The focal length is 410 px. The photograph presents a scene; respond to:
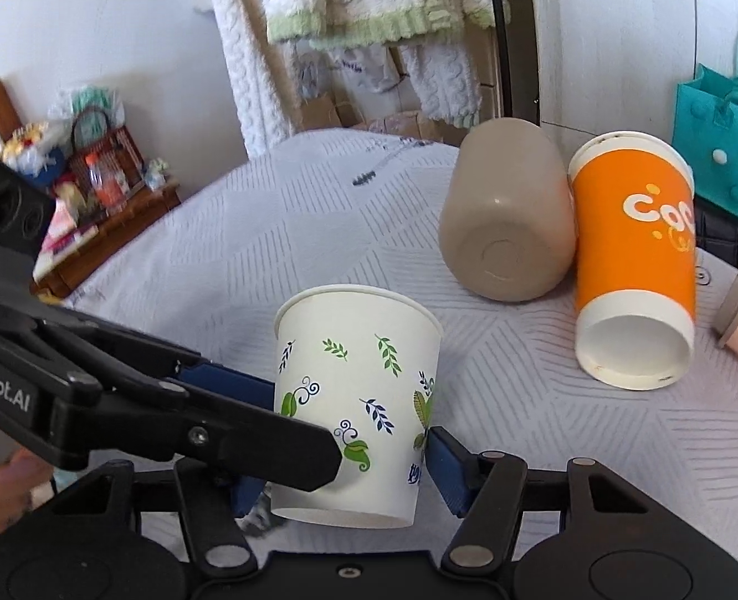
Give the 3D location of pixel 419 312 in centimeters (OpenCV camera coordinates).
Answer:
(1.8, 0.4, 14.4)

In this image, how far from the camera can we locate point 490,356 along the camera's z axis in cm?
20.4

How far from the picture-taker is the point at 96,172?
85.3 centimetres

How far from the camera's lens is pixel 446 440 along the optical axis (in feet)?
0.382

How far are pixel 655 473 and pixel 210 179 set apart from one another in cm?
154.8

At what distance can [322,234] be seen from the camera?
30.7cm

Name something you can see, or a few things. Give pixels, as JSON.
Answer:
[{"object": "cluttered shelf", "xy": [88, 191]}]

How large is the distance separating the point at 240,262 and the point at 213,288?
0.103ft

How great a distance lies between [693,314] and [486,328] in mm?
112

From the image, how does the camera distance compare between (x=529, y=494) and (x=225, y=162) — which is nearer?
(x=529, y=494)

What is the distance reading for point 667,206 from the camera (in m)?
0.166

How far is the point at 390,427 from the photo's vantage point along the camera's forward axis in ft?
0.392

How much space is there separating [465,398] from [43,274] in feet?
3.514

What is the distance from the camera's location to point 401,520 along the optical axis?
11.5cm

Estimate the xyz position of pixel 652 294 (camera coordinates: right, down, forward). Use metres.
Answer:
(0.118, -0.006, 0.142)

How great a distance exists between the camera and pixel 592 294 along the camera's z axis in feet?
0.548

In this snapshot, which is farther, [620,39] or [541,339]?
[620,39]
